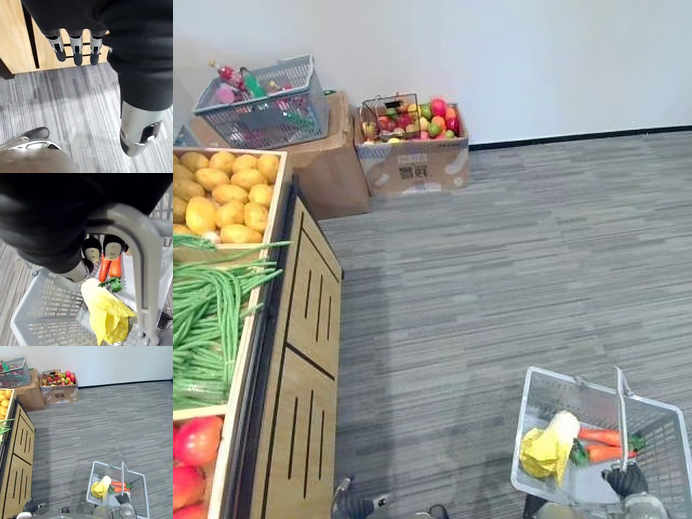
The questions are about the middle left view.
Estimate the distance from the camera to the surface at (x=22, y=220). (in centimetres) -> approximately 4.7 cm
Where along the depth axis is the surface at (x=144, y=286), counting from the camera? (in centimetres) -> approximately 7.3 cm
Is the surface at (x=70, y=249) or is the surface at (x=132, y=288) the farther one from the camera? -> the surface at (x=132, y=288)
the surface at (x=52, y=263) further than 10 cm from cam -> no
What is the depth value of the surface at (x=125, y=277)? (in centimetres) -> approximately 38.3 cm
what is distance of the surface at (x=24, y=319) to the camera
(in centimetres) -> approximately 26.0 cm
